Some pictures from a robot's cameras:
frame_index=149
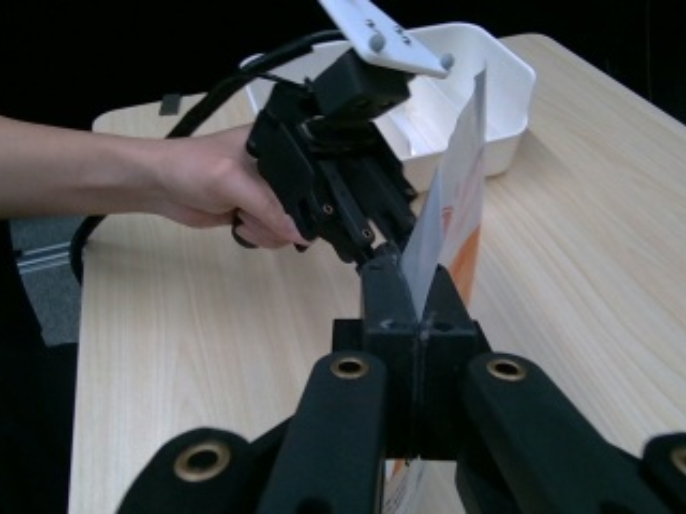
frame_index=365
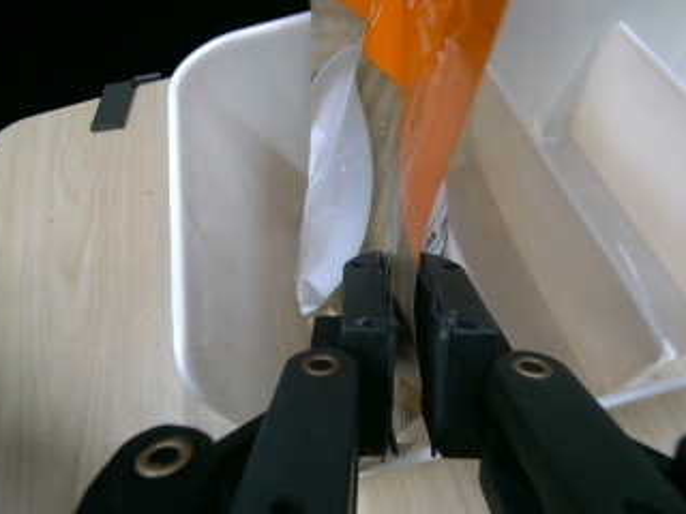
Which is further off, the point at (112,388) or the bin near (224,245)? The point at (112,388).
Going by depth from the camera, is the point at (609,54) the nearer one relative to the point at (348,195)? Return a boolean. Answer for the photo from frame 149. False
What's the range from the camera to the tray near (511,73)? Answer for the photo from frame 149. 41.1 cm.
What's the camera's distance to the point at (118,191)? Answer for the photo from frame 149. 30.3 cm.
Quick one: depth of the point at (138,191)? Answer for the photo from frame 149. 30.2 cm.
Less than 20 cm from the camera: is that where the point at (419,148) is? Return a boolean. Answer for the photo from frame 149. False
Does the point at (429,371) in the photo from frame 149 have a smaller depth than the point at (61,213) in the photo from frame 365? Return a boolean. True
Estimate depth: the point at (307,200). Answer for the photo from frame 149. 22.8 cm.
